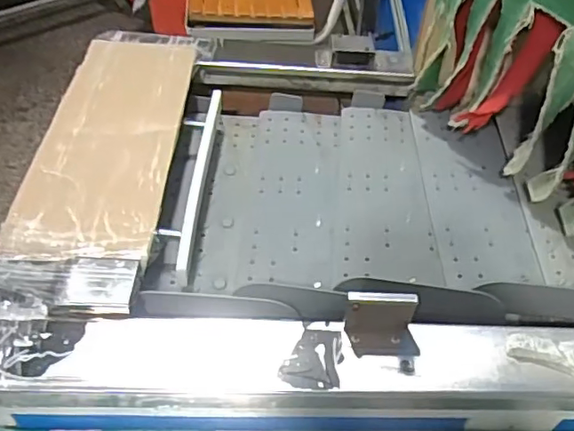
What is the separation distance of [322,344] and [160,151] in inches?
13.03

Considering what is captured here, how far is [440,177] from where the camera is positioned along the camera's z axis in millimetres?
782

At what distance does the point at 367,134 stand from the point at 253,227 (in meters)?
0.23

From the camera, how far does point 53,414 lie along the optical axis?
1.886ft

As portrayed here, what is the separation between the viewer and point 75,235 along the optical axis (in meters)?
0.64

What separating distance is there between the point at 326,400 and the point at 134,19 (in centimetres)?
206.6

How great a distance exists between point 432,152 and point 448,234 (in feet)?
0.50

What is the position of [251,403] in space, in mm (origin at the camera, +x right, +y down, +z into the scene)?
(-34, 187, 573)

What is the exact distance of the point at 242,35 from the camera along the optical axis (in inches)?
48.86

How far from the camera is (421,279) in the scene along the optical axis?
66.6cm

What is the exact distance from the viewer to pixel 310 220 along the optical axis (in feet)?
2.43

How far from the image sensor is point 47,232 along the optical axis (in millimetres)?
642

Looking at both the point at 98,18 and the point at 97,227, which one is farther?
the point at 98,18

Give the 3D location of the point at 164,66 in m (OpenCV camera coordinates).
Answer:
(-0.175, -0.216, 0.852)

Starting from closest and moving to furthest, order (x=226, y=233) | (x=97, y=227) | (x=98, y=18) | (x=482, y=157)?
(x=97, y=227), (x=226, y=233), (x=482, y=157), (x=98, y=18)

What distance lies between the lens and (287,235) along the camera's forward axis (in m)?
0.73

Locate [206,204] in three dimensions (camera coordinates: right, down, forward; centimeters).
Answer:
(-10.5, -1.4, 76.6)

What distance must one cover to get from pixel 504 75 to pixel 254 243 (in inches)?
14.92

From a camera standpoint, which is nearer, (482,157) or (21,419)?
(21,419)

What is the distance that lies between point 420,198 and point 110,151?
15.75 inches

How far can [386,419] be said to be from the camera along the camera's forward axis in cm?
58.6

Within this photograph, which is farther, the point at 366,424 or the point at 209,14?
the point at 209,14

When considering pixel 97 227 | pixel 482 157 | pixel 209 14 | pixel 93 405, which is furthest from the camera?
pixel 209 14
